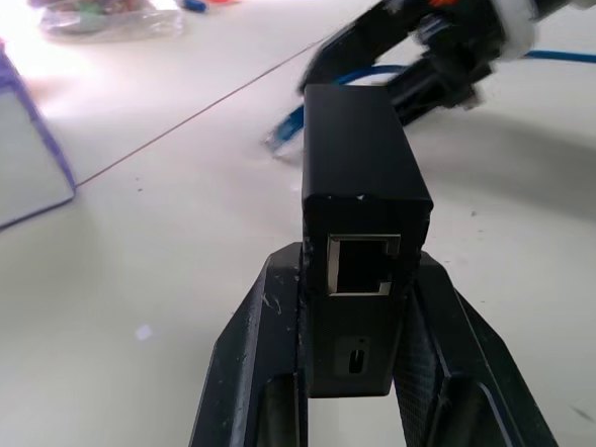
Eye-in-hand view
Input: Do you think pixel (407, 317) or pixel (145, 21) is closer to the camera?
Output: pixel (407, 317)
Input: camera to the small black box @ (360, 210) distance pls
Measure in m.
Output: 0.065
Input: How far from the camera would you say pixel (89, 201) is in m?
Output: 0.196
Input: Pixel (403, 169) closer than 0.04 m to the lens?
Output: Nope.
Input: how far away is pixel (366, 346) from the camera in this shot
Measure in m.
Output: 0.079
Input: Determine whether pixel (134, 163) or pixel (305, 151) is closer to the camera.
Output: pixel (305, 151)
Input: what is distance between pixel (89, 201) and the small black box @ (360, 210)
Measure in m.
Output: 0.173
